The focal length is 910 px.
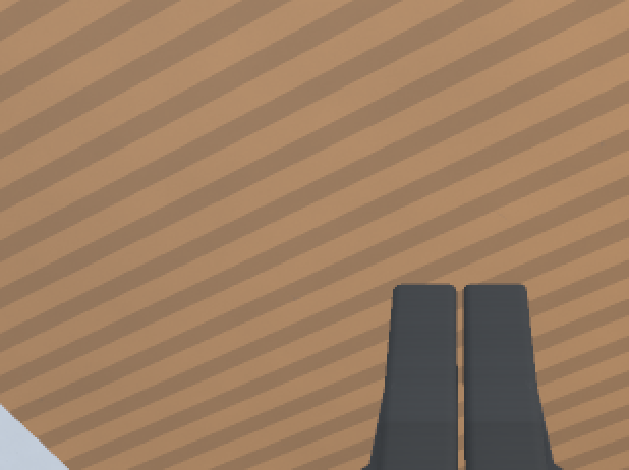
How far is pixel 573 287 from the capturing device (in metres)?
0.272

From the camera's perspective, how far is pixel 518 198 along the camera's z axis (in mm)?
257

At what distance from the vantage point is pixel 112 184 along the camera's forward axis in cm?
27.1

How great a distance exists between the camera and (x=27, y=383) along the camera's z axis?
32.0cm

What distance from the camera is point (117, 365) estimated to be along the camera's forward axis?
31.1cm
